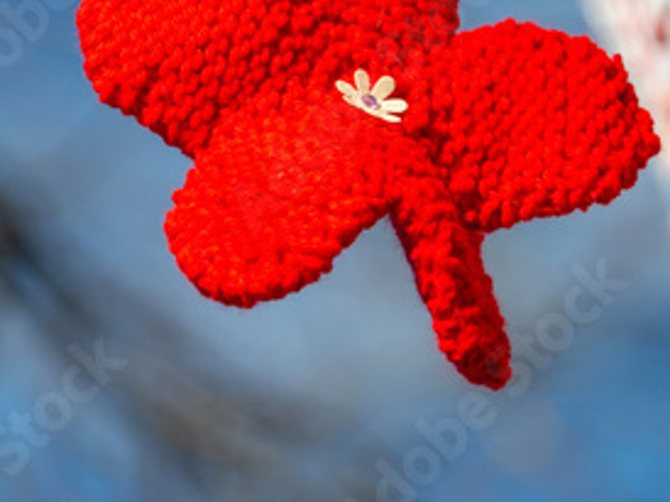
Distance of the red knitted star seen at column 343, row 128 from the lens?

0.523 m

